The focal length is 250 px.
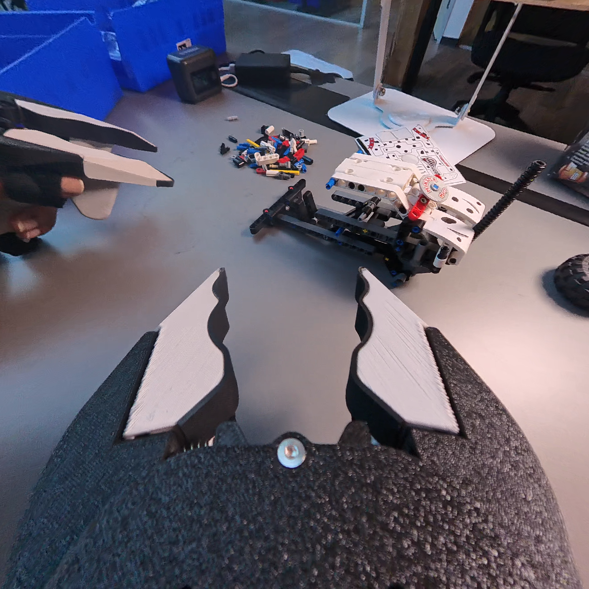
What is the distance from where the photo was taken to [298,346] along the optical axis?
0.671ft

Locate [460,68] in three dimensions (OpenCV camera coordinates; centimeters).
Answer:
(155.5, -211.2, 231.3)

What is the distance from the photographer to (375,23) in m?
3.078

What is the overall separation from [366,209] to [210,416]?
20.0 centimetres

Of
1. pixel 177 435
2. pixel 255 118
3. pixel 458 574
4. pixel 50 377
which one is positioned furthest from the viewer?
pixel 255 118

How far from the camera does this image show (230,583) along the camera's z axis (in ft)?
0.121

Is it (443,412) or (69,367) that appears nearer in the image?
(443,412)

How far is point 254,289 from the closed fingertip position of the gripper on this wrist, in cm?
9.1

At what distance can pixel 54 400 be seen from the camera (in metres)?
0.184

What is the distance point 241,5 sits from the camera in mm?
3660

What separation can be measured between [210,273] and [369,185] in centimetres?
16.3

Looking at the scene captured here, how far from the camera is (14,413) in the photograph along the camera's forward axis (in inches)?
7.04

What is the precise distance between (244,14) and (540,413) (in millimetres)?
5122

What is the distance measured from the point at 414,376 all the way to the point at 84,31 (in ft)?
1.946

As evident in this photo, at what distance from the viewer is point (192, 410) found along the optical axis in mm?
64

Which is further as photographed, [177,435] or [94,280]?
[94,280]

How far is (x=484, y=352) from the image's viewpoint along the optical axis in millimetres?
201

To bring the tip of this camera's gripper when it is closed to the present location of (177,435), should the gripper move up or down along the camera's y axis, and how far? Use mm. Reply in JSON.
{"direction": "down", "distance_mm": 48}

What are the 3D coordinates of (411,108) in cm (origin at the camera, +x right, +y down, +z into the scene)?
(19.4, -30.7, 40.8)

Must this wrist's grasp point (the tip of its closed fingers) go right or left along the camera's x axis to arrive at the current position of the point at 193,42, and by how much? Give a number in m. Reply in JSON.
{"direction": "left", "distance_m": 0.205}

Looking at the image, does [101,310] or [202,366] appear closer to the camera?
[202,366]

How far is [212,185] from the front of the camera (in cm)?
31.7

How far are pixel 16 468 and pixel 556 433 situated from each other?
36.3cm

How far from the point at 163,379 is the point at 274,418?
126 mm

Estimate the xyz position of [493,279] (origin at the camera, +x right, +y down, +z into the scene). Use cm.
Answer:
(19.1, -1.4, 23.8)

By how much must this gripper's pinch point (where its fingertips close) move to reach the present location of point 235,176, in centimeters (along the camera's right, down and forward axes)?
(-7.9, -14.2, 17.5)

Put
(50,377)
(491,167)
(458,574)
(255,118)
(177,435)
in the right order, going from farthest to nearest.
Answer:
1. (255,118)
2. (491,167)
3. (50,377)
4. (177,435)
5. (458,574)
